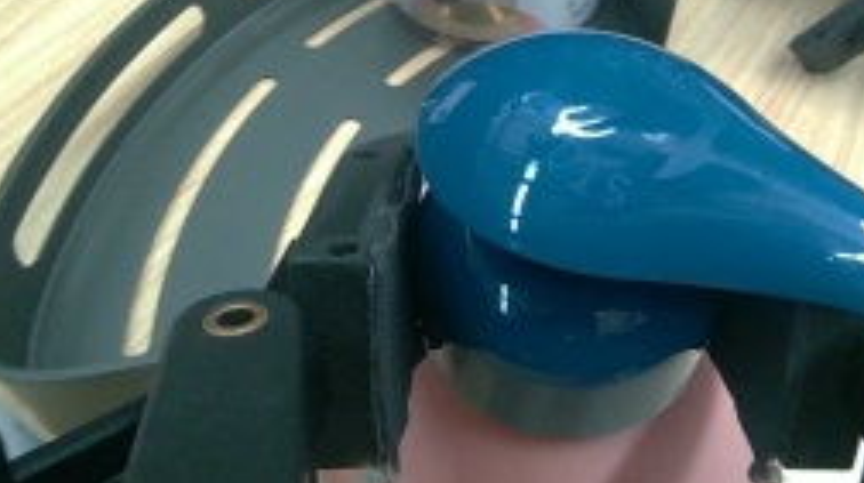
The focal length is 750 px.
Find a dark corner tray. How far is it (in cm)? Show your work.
Pixel: (42, 310)
Edges: (96, 51), (284, 227)
Span in pixels = √((284 - 96)² + (227 - 51)²) = 258 px
Real span ≈ 8.3 cm
Depth = focal length · real span / span in pixels = 750 · 8.3 / 258 = 24.1 cm
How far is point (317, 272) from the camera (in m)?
0.07
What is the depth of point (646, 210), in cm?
7.6
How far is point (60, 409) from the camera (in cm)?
18.0
